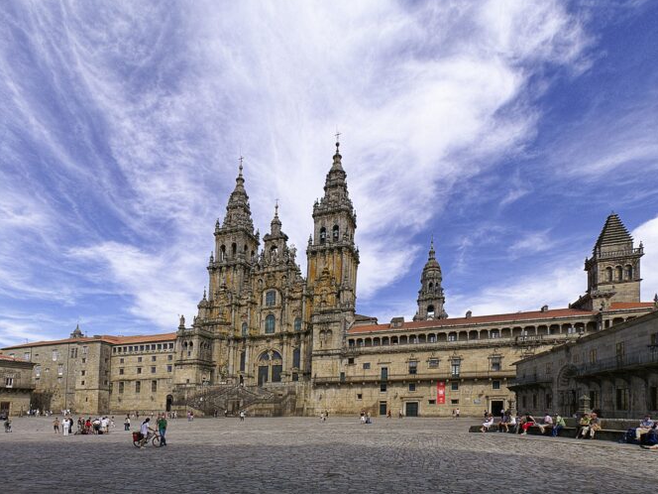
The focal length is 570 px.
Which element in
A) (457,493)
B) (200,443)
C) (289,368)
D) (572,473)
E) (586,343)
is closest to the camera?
(457,493)

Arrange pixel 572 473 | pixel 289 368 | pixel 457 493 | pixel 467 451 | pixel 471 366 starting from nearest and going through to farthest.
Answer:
pixel 457 493 < pixel 572 473 < pixel 467 451 < pixel 471 366 < pixel 289 368

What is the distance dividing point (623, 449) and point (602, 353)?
44.5 ft

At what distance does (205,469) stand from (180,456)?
4221 mm

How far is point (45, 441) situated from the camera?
2667cm

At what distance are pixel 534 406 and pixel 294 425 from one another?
18942mm

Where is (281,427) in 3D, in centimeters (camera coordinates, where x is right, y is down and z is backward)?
(-345, 1290, -4081)

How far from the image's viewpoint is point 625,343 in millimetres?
31298

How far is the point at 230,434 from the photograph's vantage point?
3115 centimetres

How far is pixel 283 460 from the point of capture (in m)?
17.6

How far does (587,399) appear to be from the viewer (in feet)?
98.1

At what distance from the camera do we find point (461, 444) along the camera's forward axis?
24265mm

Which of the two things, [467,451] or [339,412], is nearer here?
[467,451]

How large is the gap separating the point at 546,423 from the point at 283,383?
46411 mm

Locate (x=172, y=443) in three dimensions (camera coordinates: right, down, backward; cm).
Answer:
(-701, 882, -2496)

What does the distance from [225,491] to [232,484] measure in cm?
99

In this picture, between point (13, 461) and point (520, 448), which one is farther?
point (520, 448)

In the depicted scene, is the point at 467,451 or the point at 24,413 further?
the point at 24,413

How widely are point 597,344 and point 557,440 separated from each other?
1087cm

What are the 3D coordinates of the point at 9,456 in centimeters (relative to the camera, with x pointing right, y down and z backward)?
(-1100, 724, -1860)

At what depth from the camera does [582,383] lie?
3746 centimetres

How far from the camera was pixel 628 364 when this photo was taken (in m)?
29.9

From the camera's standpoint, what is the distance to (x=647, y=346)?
2875 cm
